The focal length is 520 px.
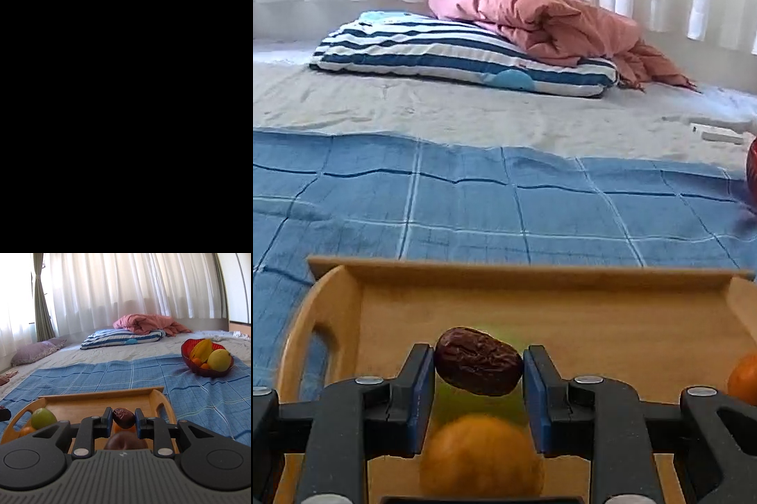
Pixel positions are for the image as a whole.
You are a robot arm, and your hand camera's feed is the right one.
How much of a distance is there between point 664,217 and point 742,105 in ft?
3.434

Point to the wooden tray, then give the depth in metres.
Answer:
(540, 281), 0.394 metres

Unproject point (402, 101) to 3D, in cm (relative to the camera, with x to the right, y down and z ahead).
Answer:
(-18.6, -27.5, 90.6)

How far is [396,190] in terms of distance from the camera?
20.49 inches

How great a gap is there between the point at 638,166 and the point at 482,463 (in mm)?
550

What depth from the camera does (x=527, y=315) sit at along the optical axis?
367 millimetres

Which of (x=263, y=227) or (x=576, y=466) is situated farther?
(x=263, y=227)

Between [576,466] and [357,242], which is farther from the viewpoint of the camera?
[357,242]

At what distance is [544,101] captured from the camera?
102.5 centimetres

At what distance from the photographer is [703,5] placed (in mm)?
1573

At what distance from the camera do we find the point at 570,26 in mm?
1096

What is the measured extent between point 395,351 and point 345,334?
3.3 cm

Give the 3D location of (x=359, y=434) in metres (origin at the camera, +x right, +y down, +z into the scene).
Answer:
(-0.024, 0.031, 0.082)

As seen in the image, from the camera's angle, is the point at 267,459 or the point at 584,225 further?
the point at 584,225

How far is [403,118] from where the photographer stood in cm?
79.8

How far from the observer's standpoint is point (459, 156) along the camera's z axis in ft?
2.036

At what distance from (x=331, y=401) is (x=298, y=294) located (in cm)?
28.2

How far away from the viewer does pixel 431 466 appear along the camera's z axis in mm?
202
